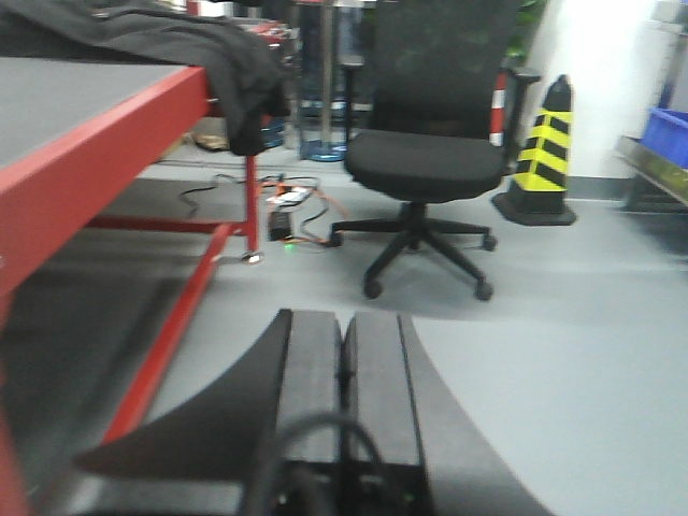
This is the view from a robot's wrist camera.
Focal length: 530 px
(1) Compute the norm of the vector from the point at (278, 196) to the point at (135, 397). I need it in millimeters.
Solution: 1358
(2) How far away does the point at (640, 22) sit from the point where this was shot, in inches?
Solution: 88.0
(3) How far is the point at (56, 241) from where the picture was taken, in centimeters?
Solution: 56.7
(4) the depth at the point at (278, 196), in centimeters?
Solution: 237.1
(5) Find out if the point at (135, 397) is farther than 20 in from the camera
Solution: Yes.
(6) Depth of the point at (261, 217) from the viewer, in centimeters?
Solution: 221.5
